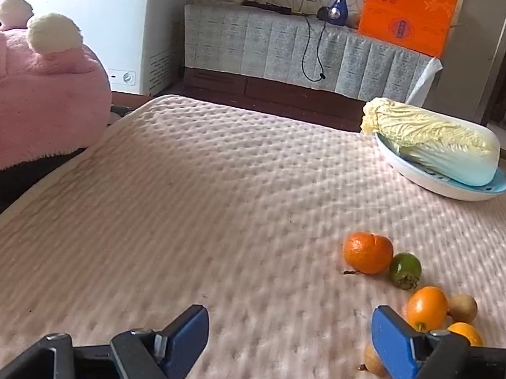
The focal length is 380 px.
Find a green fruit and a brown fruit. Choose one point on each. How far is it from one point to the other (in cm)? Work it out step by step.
Green fruit: pixel (404, 268), depth ~ 29.2 cm
Brown fruit: pixel (461, 305), depth ~ 27.2 cm
Gap in the image plane ~ 5.1 cm
Depth gap = 29.2 - 27.2 = 2.0 cm
Total distance = sqrt(gap in the image plane**2 + depth gap**2) = sqrt(5.1**2 + 2.0**2) = 5.5 cm
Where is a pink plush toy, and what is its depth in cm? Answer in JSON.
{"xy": [19, 95], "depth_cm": 26.1}
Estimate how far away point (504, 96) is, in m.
3.011
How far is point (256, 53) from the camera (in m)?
1.659
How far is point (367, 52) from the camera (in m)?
1.579
